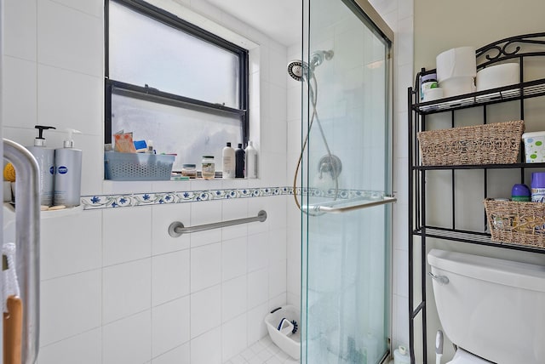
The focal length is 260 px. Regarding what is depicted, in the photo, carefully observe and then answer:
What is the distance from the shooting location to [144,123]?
1.35 meters

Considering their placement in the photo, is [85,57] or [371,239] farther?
[371,239]

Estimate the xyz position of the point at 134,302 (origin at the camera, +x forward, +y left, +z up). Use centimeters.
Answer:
(115, 60, -53)

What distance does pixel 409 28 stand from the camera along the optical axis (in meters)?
1.33

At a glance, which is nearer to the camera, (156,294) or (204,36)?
(156,294)

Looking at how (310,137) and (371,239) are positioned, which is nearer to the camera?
(310,137)

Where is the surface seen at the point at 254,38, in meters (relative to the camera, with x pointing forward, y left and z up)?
(1.69, 0.12, 0.92)

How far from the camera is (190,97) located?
5.03 feet

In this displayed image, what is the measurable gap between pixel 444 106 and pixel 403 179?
392mm

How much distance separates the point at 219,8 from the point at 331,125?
1.05m

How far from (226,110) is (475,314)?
1.59 meters

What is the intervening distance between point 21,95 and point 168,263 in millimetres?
848

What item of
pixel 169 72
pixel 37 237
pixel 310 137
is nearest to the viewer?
pixel 37 237

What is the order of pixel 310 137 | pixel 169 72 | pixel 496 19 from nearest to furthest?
pixel 310 137, pixel 496 19, pixel 169 72

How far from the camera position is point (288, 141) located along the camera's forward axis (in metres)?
1.93

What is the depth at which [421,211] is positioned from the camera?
1.28 metres

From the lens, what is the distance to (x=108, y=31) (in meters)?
1.22

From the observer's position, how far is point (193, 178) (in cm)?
140

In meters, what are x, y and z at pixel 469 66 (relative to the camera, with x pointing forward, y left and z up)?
(1.03, -0.77, 0.45)

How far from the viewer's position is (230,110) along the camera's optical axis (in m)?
1.70

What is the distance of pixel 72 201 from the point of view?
881mm

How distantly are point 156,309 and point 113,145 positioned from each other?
0.76 meters

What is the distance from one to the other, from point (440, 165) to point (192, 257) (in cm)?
121
